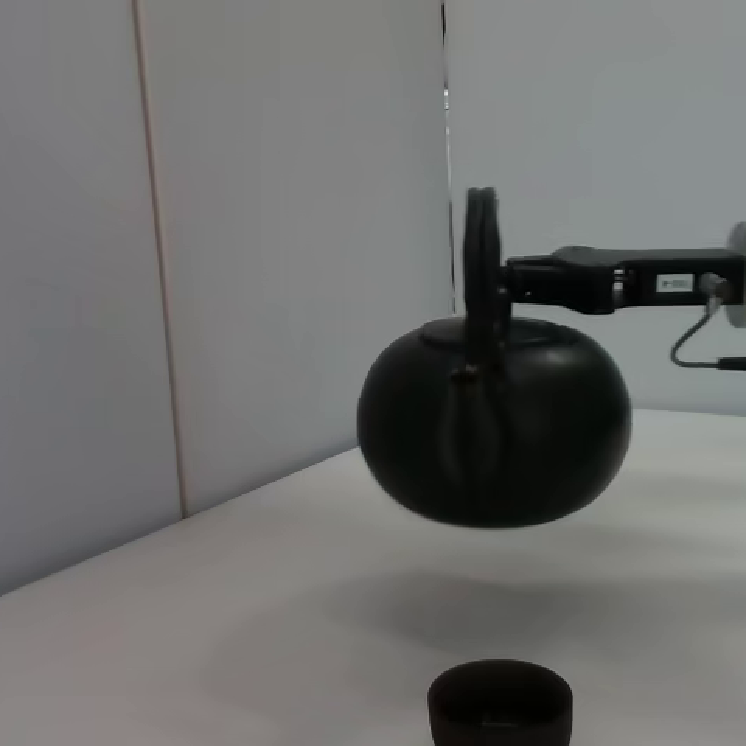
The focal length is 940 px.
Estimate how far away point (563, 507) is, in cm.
41.2
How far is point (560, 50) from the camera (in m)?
0.86
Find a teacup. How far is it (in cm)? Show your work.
Location: (498, 707)
Edges: (428, 702), (572, 702)
Size in pixels = 572 − 428 = 144 px
Real size ≈ 5.1 cm
Distance from the camera = focal length × real size / size in pixels = 940 × 5.1 / 144 = 33.3 cm
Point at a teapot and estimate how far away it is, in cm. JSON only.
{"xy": [495, 420], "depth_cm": 39.2}
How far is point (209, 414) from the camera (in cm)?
66.9
